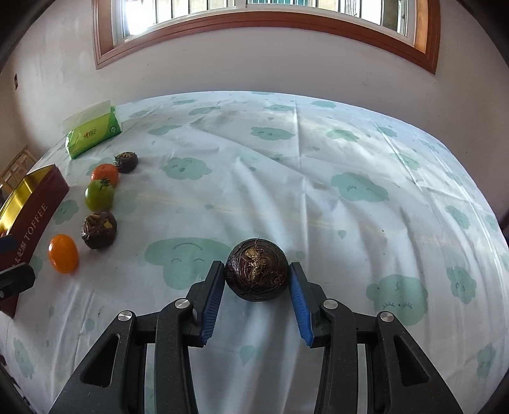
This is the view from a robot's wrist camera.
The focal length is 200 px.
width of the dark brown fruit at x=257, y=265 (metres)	0.04
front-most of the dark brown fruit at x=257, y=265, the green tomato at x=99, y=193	dark brown fruit
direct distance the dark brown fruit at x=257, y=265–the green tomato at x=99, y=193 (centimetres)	17
